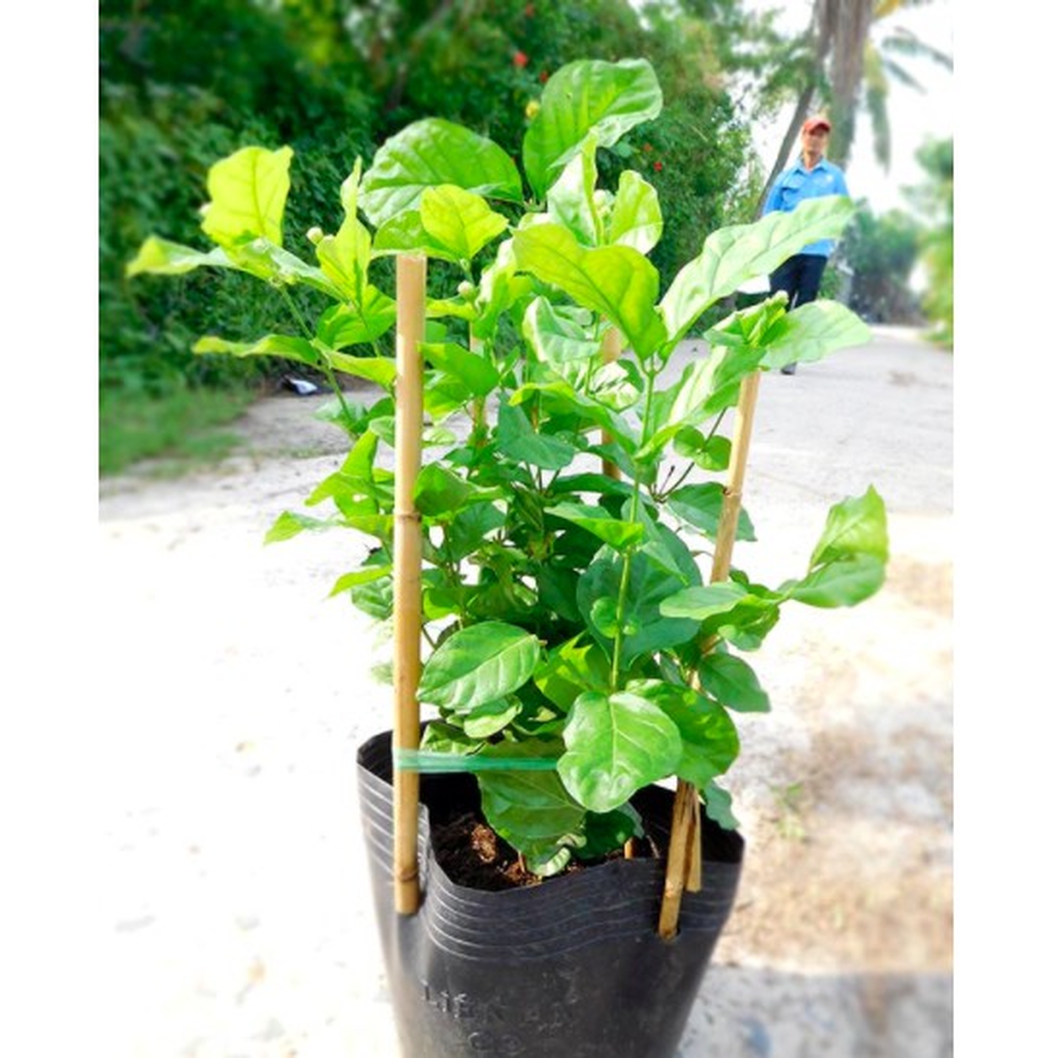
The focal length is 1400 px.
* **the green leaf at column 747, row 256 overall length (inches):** 4.9
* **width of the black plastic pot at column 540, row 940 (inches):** 8.9
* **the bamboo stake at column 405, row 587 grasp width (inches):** 0.6
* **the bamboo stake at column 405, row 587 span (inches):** 16.3
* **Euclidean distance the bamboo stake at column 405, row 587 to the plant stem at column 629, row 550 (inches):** 5.9
